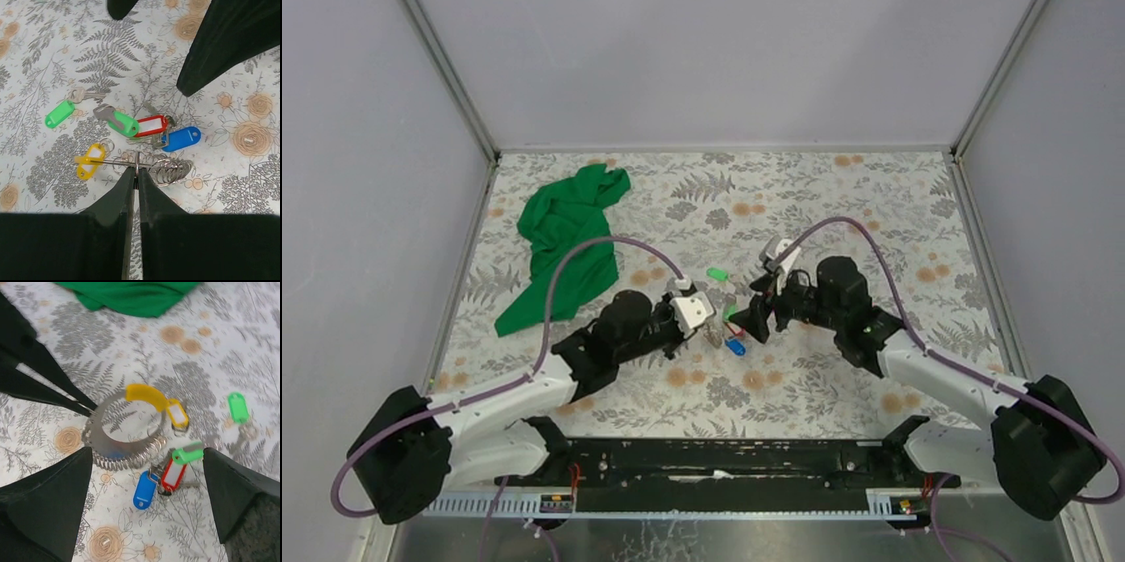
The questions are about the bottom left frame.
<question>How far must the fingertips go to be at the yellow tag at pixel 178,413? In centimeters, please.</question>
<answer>around 17.5 centimeters</answer>
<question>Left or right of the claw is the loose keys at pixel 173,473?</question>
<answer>right</answer>
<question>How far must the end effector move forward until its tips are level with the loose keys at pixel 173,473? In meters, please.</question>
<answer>around 0.055 meters</answer>
